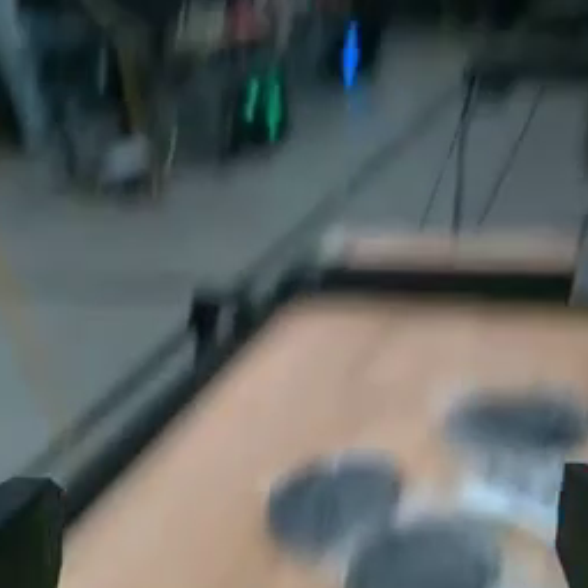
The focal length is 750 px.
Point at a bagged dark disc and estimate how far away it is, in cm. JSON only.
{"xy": [333, 501], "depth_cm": 48.4}
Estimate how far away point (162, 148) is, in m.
5.058
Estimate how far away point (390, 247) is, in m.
0.847
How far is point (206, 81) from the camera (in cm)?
500.4
